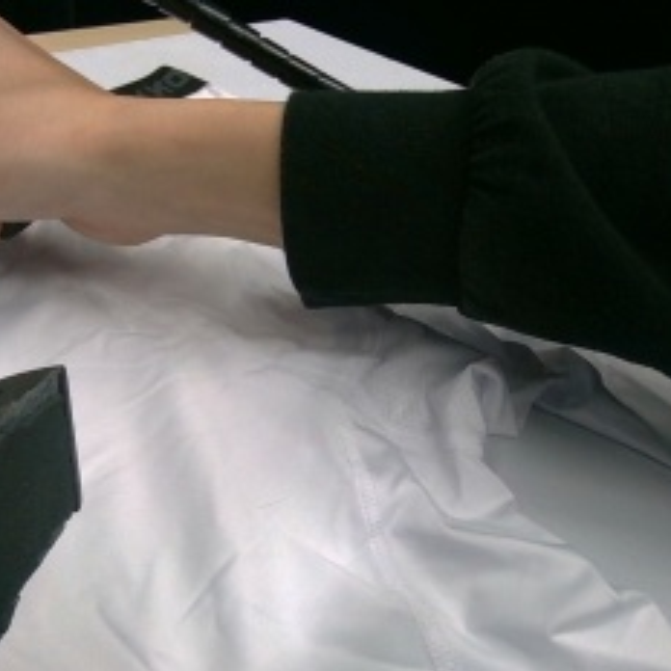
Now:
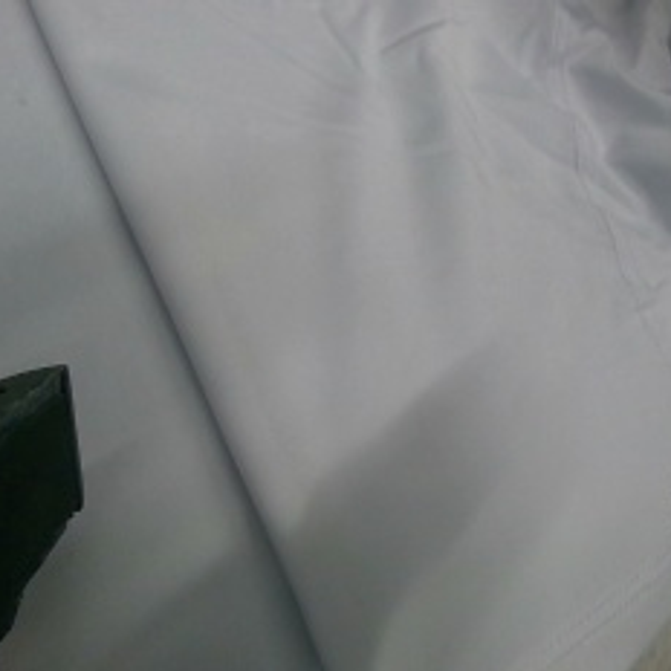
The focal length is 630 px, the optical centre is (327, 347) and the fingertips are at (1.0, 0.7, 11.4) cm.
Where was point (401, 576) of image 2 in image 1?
out of view
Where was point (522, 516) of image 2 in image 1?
out of view
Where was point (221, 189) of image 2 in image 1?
out of view
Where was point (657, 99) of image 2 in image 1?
[493, 547]
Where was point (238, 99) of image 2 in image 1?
out of view
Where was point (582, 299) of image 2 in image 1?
out of view
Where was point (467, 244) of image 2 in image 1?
out of view
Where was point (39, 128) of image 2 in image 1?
out of view
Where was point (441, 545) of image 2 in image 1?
out of view
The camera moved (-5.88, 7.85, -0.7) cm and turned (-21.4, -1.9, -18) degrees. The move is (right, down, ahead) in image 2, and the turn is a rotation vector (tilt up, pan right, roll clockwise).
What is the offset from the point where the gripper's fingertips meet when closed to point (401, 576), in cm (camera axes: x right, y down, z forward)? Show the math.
Match in image 1: out of view, so can't triangulate
Depth by eye: about 11.9 cm
Right of the camera = (x - centre x) * depth / focal length = (401 - 327) * 11.9 / 630 = 1.4 cm
Down from the camera = (y - centre y) * depth / focal length = (576 - 347) * 11.9 / 630 = 4.3 cm
From the fingertips = (right, down, depth) - fingertips = (1.4, 4.3, 11.9) - (1.0, 0.7, 11.4) = (0.4, 3.6, 0.5) cm
Would the fingertips close on that exact spot? no
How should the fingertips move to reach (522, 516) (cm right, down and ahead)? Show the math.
Match in image 1: out of view, so can't triangulate
Depth by eye: about 13.6 cm
Right of the camera = (x - centre x) * depth / focal length = (522 - 327) * 13.6 / 630 = 4.2 cm
Down from the camera = (y - centre y) * depth / focal length = (516 - 347) * 13.6 / 630 = 3.6 cm
From the fingertips = (right, down, depth) - fingertips = (4.2, 3.6, 13.6) - (1.0, 0.7, 11.4) = (3.2, 2.9, 2.2) cm
Would the fingertips close on that exact spot? no
